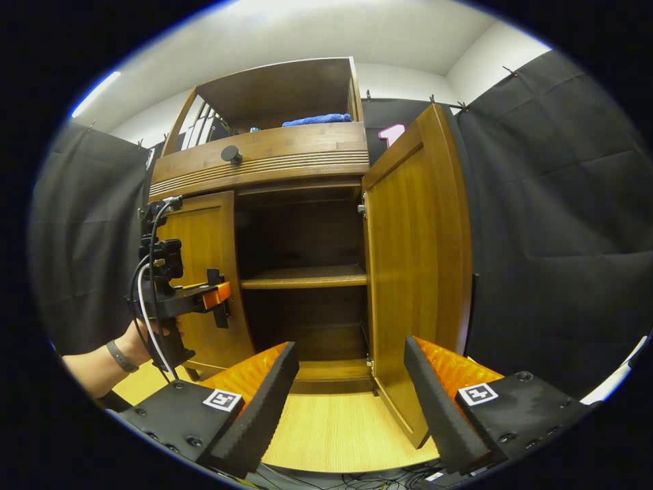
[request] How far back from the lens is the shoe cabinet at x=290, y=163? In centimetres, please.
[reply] 19.3 cm
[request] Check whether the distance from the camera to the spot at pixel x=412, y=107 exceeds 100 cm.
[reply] no
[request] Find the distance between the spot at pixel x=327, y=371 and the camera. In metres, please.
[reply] 0.234 m
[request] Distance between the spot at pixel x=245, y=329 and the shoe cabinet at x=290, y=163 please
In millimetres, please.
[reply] 194 mm
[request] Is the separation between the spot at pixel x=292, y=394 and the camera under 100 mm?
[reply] no
